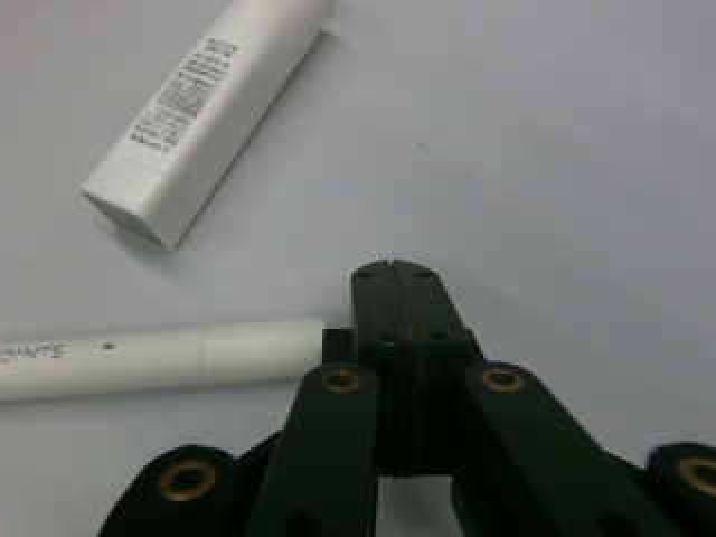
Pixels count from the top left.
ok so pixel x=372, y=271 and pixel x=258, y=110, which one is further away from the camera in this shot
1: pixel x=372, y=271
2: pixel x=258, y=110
2
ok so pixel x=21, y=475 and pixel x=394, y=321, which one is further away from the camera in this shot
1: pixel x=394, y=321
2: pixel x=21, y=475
2
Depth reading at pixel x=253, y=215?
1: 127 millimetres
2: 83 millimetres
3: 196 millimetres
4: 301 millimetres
1
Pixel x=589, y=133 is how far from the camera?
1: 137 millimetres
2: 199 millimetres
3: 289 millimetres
1
